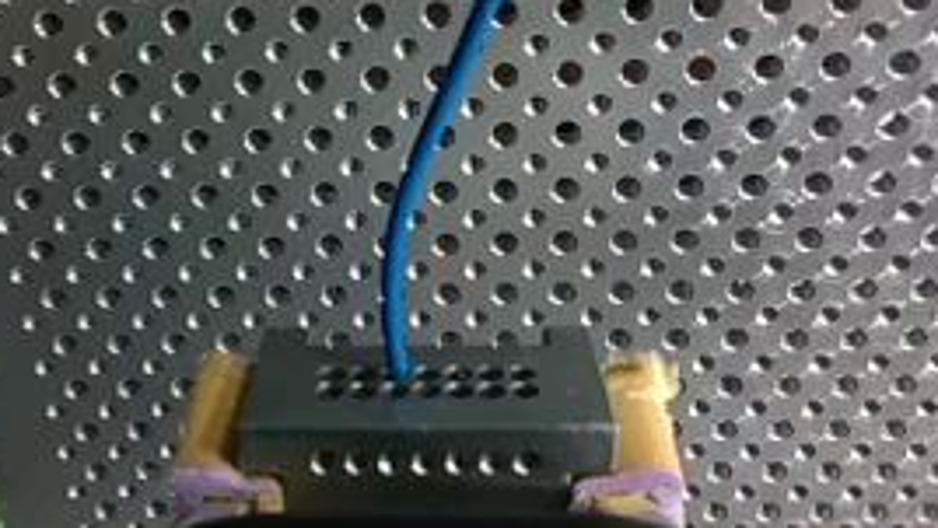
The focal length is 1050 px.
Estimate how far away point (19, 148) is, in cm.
35.2
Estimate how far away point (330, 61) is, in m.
0.328
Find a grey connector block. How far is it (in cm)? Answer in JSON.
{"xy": [477, 435], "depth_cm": 11.0}
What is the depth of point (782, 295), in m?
0.360
